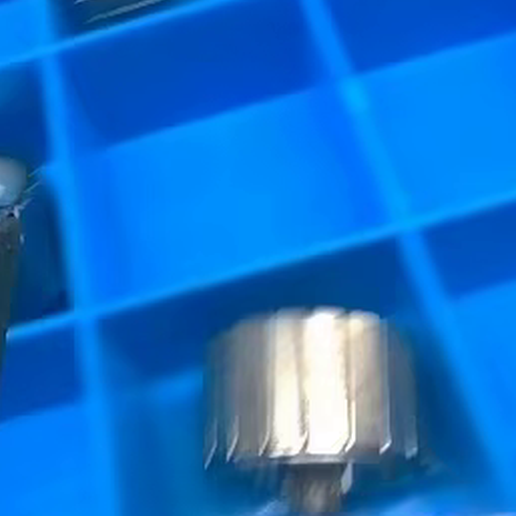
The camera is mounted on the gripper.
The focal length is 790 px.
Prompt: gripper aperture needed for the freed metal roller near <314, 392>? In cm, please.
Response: About 3.2 cm, judging by the image.

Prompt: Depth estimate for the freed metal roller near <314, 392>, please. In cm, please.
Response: That's 11.9 cm.

